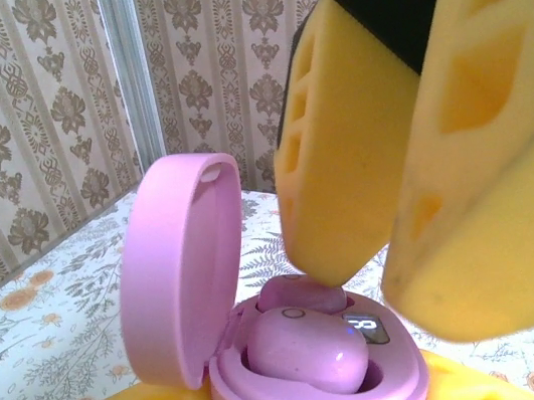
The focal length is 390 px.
Prompt: Looking from the camera, should the label 'the earbud located at 311,347 is on the right of the hinged lid' be rejected?
Response: No.

Prompt: In this frame rotated by 180 degrees, is the hinged lid to the left or right of the earbud located at 311,347?
Response: Right.

Prompt: Scanning the photo from top to bottom, do you reach the hinged lid after the earbud located at 311,347?
Response: No.

